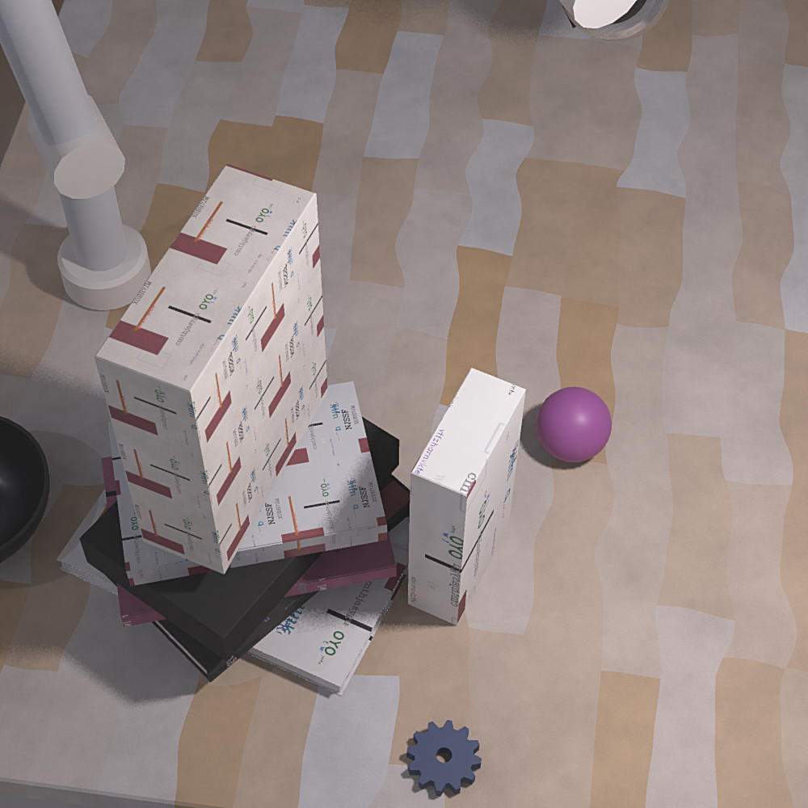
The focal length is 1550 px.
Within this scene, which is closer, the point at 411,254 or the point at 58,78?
the point at 58,78

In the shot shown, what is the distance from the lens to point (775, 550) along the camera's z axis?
1138mm

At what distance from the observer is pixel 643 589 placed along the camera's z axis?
1.119 m

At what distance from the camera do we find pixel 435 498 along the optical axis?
0.974 metres

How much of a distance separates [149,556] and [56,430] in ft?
0.721

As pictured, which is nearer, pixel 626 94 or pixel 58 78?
pixel 58 78

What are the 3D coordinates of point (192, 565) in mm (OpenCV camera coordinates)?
(-139, 106, 1021)

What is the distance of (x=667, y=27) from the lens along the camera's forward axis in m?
1.456

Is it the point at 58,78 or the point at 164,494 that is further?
the point at 58,78

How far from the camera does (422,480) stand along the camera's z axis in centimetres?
96.5

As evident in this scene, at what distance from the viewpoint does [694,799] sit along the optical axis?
1030 millimetres

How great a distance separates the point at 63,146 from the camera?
111.6cm

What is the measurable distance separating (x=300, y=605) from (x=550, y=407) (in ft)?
0.773

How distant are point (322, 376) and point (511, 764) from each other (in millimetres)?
292

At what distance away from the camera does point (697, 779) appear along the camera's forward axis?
1038 millimetres

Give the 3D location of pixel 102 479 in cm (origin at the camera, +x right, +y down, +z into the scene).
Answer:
(-22.8, 5.7, 116.8)

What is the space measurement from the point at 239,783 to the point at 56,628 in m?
0.177

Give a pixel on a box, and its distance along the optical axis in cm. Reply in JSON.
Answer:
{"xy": [219, 366], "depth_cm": 86.6}
